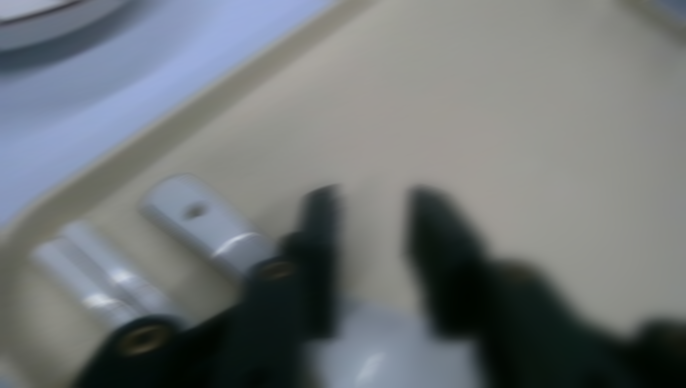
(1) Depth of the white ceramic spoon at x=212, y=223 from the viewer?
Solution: 12.6 centimeters
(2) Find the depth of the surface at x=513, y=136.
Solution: 18.0 centimeters
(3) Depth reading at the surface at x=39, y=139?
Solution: 13.1 centimeters
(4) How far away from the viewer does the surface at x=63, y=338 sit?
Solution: 10.3 centimeters
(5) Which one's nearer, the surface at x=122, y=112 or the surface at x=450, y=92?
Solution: the surface at x=122, y=112
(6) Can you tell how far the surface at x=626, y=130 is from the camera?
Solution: 20.2 centimeters
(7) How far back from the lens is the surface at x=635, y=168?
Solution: 19.0 centimeters
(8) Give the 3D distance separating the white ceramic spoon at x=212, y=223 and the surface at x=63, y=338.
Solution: 5.3 centimeters
